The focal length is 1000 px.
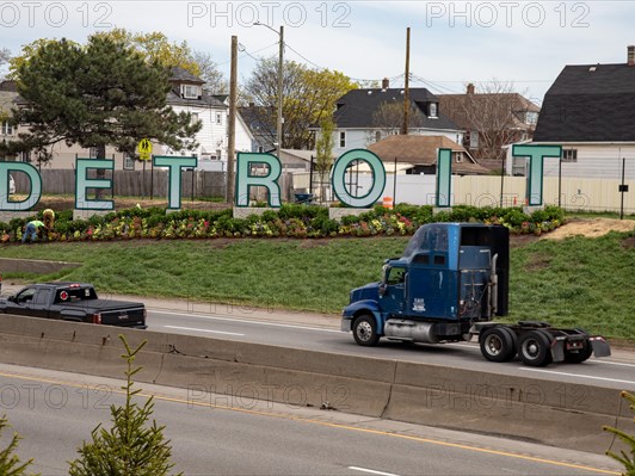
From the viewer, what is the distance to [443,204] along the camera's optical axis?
40.5 metres

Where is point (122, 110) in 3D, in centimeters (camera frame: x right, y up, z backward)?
(-1194, 781, -6088)

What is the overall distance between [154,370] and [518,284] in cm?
1586

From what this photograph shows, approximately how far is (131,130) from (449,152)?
1019 inches

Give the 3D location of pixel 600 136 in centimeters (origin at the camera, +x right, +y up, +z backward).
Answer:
(1634, 585, -5772)

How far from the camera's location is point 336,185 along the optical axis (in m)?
42.1

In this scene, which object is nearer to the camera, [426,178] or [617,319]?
[617,319]

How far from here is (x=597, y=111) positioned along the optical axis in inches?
2334

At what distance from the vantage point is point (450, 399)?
1592cm

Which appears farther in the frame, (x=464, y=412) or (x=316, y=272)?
(x=316, y=272)

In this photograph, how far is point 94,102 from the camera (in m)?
60.7

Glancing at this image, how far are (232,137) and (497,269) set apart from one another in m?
25.1

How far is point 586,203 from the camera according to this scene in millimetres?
49649

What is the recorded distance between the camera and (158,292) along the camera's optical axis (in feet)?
124

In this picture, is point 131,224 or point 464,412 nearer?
point 464,412

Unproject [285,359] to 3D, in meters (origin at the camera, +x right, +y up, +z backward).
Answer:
(-0.58, -2.23, -18.28)

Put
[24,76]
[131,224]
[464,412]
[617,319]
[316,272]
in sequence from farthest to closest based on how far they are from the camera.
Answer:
1. [24,76]
2. [131,224]
3. [316,272]
4. [617,319]
5. [464,412]

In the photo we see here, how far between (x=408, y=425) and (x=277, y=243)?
25.4 m

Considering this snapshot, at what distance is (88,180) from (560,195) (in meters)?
22.5

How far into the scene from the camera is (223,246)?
42.4 metres

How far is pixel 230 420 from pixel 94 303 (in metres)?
8.88

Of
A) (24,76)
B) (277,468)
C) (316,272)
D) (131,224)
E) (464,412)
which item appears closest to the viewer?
(277,468)

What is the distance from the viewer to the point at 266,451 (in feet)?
47.0
